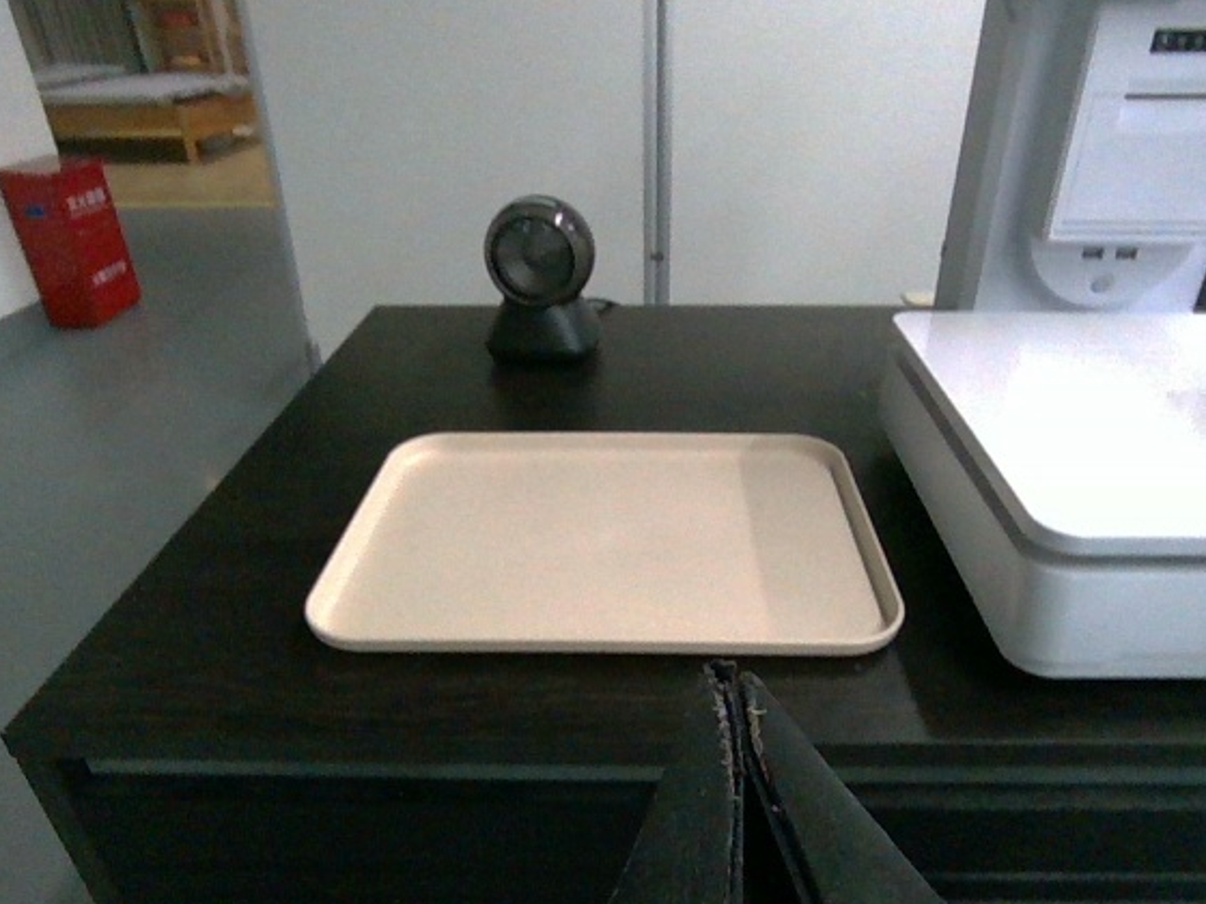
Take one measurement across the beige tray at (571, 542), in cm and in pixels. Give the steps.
Actual size ≈ 30.7 cm
Opposite edges: (341, 541), (878, 545)
Apparent size = √((878 - 341)² + (545 - 541)²) = 537 px
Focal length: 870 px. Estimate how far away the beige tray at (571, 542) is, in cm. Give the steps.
Distance = focal length · actual size / apparent size = 870 · 30.7 / 537 = 49.7 cm
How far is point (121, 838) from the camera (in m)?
0.419
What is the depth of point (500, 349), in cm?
75.7
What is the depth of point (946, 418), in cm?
48.1
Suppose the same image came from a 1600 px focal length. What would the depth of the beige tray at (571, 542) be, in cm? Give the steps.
Distance = focal length · actual size / apparent size = 1600 · 30.7 / 537 = 91.5 cm
